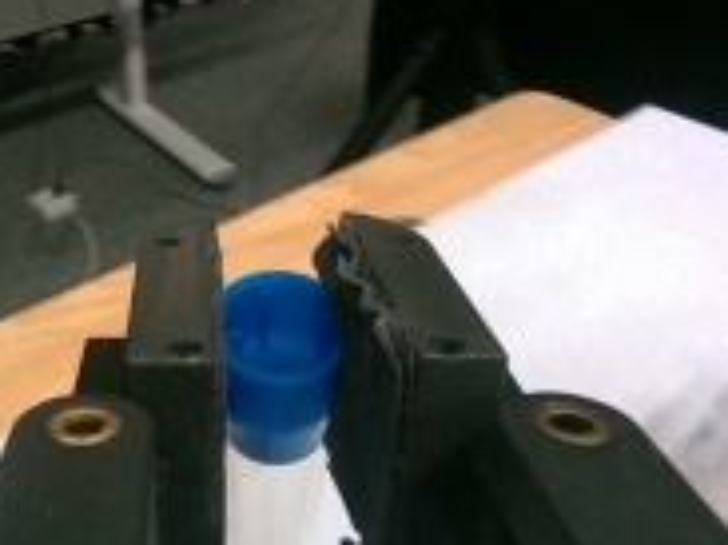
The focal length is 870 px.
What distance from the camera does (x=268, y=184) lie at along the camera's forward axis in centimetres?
169.8

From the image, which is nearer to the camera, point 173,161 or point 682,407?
point 682,407

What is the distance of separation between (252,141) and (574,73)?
0.678 m

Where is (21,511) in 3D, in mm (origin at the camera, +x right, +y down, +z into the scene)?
(-24, 17, 58)

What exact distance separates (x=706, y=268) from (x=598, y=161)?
0.123 meters

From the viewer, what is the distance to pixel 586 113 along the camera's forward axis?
0.721m

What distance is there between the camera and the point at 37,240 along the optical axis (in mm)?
1496

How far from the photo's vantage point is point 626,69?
1.373 meters

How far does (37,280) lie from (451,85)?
0.857m

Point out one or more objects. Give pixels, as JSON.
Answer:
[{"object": "clear blue-capped tube", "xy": [268, 463]}]

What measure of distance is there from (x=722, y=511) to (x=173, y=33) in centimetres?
216.6

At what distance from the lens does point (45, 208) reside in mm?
1540

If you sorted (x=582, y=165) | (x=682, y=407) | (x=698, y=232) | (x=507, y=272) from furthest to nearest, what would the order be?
(x=582, y=165) → (x=698, y=232) → (x=507, y=272) → (x=682, y=407)

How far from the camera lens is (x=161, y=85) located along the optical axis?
2030 millimetres

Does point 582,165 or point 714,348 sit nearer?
point 714,348

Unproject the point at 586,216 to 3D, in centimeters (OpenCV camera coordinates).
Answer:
(13.2, -3.4, 56.5)

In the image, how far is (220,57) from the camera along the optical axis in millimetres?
2175

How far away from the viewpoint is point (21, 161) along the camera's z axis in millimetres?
1712
